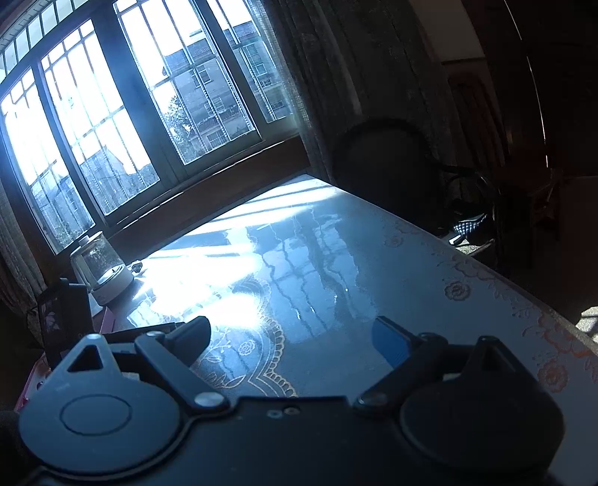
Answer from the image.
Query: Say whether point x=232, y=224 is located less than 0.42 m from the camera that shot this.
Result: no
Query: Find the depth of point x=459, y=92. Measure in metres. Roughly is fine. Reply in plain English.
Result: Seen from the camera, point x=459, y=92 lies at a depth of 1.10 m.
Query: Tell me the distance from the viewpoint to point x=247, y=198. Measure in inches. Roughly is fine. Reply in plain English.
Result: Relative to the camera, point x=247, y=198 sits at a depth of 48 in.
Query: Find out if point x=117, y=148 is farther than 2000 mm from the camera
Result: no
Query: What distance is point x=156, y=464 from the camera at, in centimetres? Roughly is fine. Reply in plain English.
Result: In camera coordinates, point x=156, y=464 has a depth of 3 cm.
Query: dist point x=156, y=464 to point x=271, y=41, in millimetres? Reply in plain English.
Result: The direct distance between point x=156, y=464 and point x=271, y=41 works out to 1250 mm.
